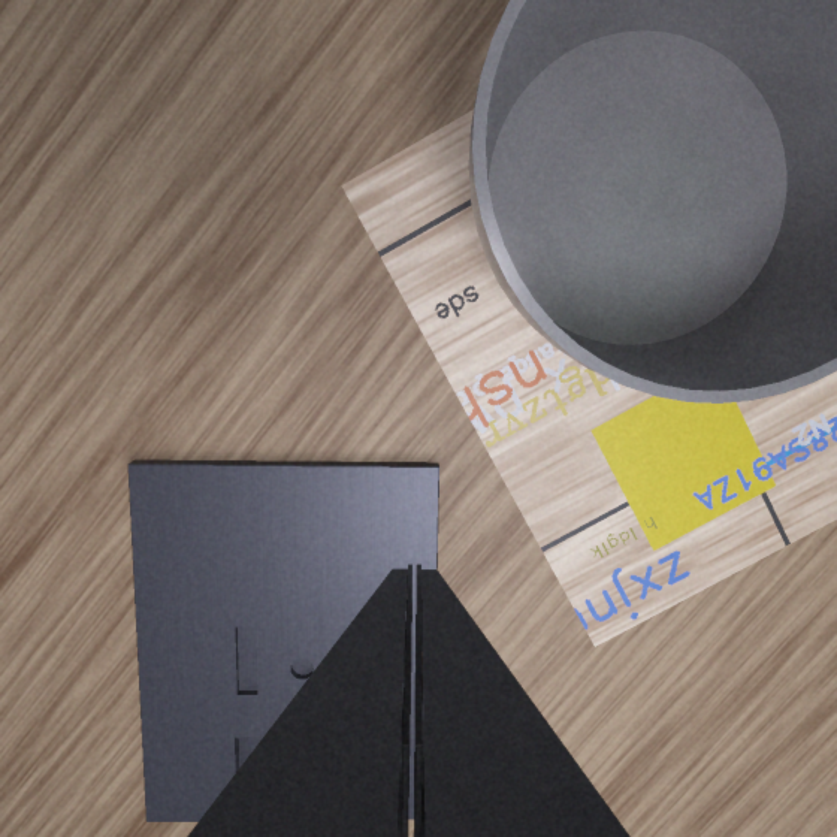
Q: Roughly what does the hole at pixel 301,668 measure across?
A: about 0.010 m
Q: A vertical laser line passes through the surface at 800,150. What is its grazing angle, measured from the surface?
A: about 13°
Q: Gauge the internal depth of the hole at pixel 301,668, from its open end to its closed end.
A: about 0.004 m
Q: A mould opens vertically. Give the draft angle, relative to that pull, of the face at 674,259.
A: about 90°
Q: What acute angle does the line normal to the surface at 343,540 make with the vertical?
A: about 0°
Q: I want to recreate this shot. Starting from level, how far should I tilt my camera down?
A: about 81°
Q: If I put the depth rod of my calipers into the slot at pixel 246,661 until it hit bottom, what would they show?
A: about 0.003 m
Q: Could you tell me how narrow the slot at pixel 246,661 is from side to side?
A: about 0.009 m
